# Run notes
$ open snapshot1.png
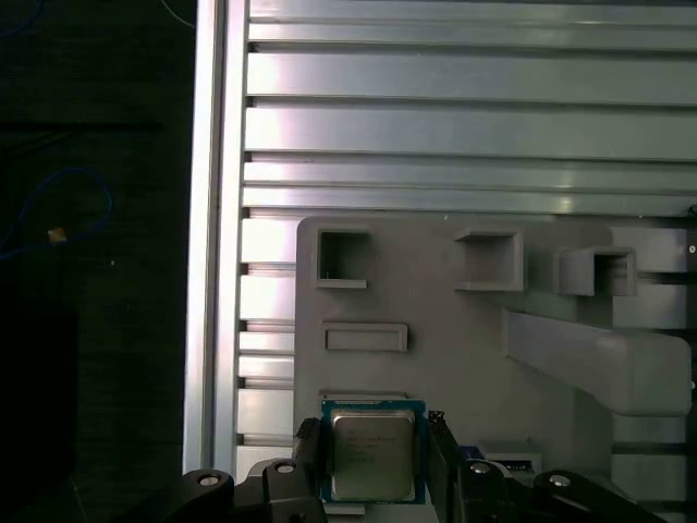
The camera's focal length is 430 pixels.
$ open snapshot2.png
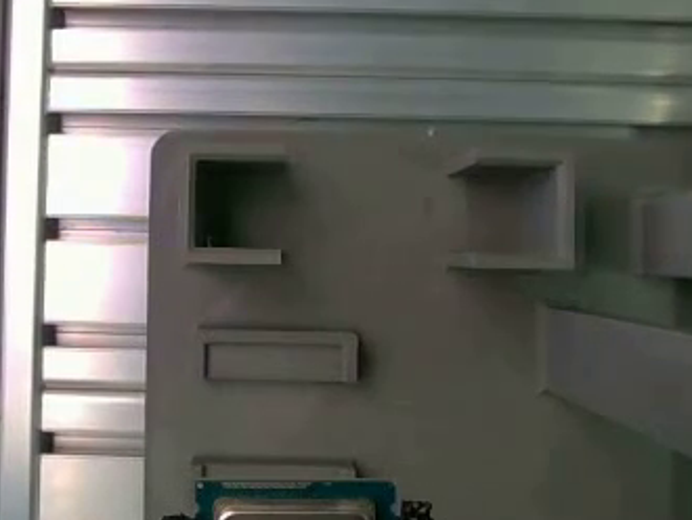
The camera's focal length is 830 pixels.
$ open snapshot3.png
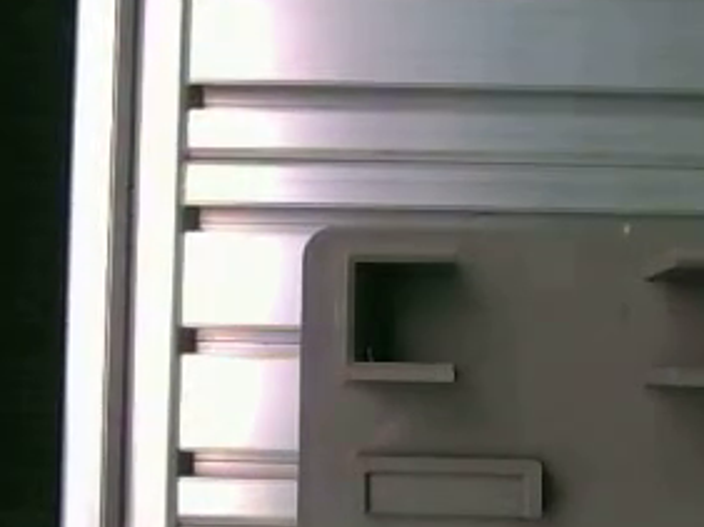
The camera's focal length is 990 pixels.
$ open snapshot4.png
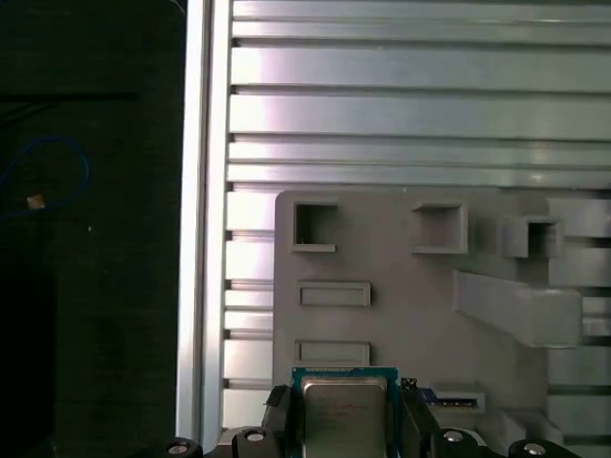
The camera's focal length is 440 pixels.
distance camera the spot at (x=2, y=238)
About 123.7 cm.
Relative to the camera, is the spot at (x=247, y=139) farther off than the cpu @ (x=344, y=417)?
yes
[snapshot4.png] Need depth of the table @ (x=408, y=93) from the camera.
Depth: 35.6 cm.
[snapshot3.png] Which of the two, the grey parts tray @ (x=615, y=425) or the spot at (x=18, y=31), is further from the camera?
That would be the spot at (x=18, y=31).
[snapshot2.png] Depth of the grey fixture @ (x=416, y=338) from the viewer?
It's about 30.8 cm away.
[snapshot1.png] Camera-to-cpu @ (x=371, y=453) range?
It's about 14.5 cm away.
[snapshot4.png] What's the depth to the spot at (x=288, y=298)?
Maybe 34.6 cm.
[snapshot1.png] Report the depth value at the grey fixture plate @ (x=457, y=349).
Roughly 29.4 cm.
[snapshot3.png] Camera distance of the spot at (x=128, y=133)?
Estimated at 33.6 cm.
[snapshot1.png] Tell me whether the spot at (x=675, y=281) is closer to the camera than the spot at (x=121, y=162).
yes
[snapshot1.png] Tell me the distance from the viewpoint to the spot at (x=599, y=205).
I'd say 30.2 cm.
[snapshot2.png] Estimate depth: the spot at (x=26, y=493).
It's about 30.1 cm away.
